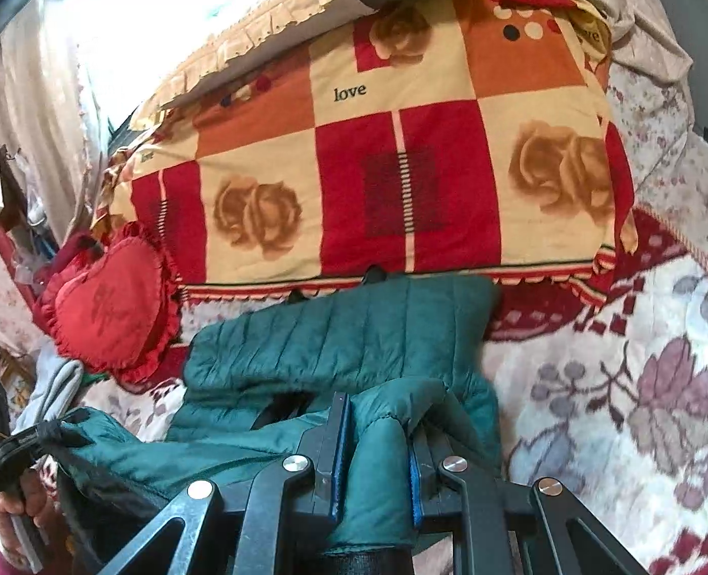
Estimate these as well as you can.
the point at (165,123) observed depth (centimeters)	54.4
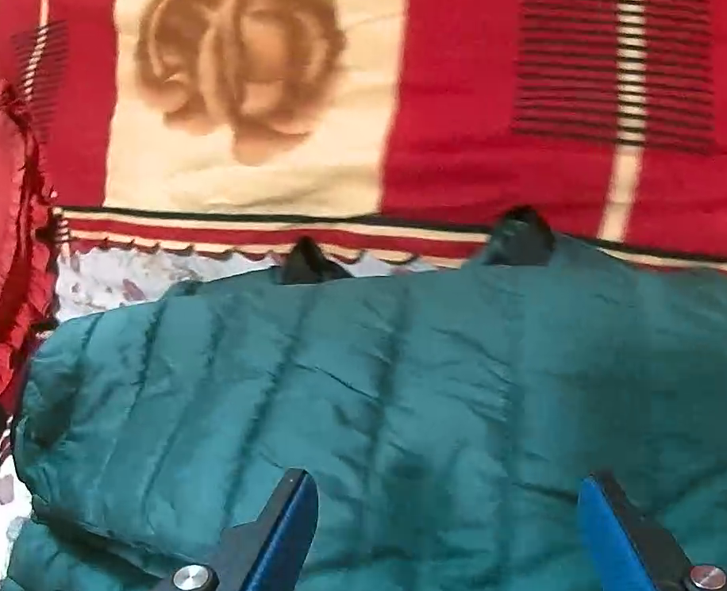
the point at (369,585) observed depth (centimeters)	13.4
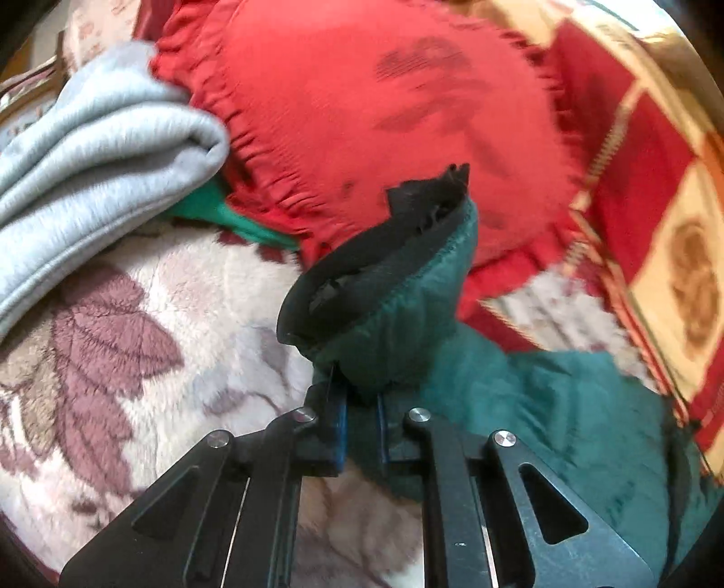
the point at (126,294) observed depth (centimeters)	11.3
